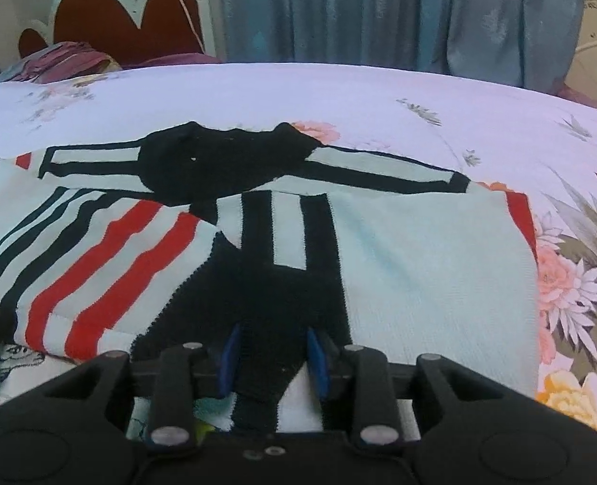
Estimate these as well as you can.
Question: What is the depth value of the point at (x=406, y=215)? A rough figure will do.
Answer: 8in

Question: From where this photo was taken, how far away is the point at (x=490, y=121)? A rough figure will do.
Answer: 13in

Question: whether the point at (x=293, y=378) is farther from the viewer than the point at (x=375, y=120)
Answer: No

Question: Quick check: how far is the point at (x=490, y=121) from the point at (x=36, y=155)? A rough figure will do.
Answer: 19in

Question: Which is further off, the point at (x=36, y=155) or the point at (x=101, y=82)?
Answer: The point at (x=101, y=82)

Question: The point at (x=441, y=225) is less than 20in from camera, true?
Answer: Yes

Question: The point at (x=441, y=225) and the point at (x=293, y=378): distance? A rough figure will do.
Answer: 5in

